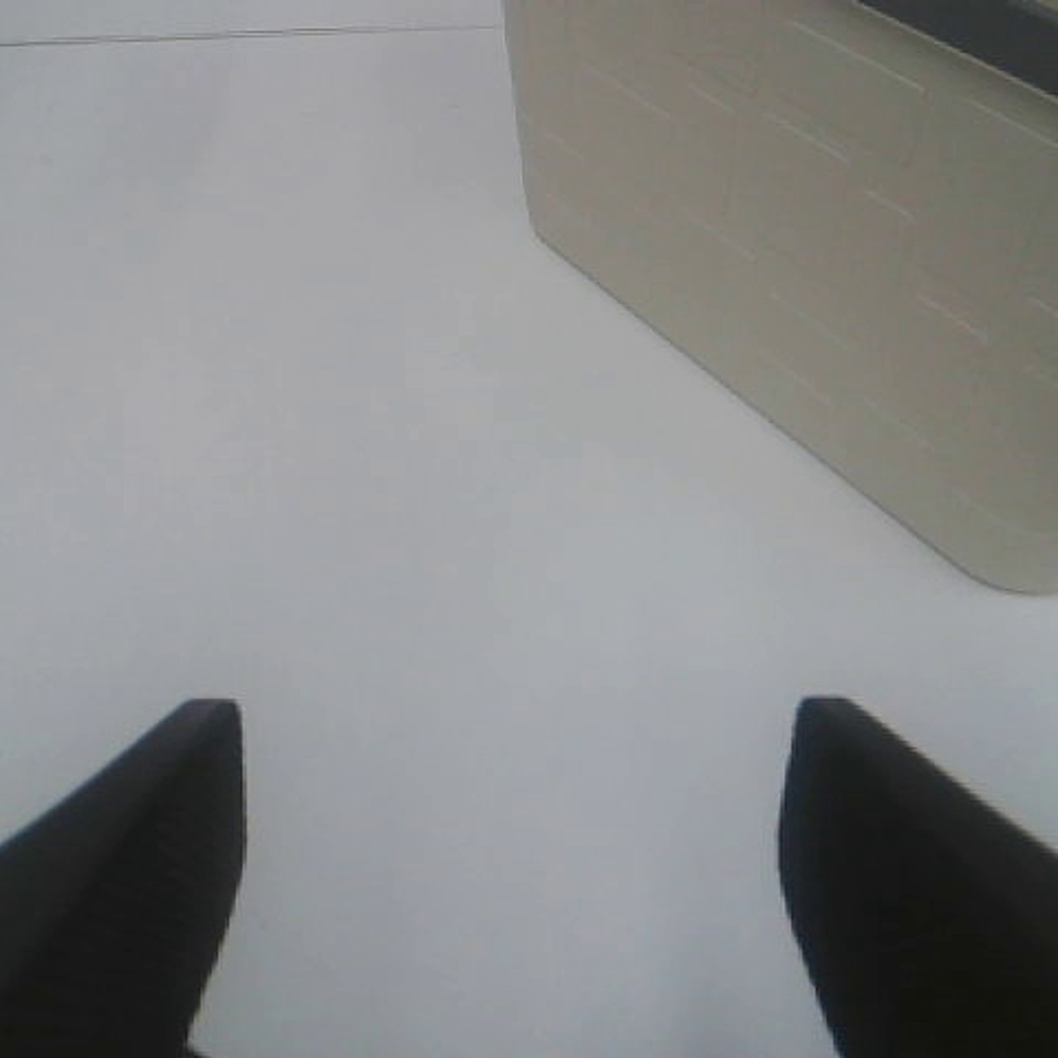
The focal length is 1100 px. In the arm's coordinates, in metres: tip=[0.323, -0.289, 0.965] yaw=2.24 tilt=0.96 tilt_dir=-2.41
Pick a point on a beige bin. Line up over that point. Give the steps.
Beige bin: pixel (865, 289)
Where the gripper would land: below the picture
Error right in the picture ≈ 0.108 m
Error up in the picture ≈ 0.218 m
Picture right, in the arm's axes = (cos(yaw), sin(yaw)) = (cos(2.24), sin(2.24)) = (-0.620, 0.784)
Picture up, in the arm's axes = (-sin(yaw), cos(yaw)) = (-0.784, -0.620)
Move = error right · picture right + error up · picture up = 0.108 · (-0.620, 0.784) + 0.218 · (-0.784, -0.620) = (-0.238, -0.050) m
Target = tip + move = (0.323, -0.289) + (-0.238, -0.050) = (0.085, -0.339) m
Length of the move = √((-0.238)² + (-0.050)²) = 0.243 m
Lined up before the move (within 0.02 m)? 0.243 ≥ 0.02, so no
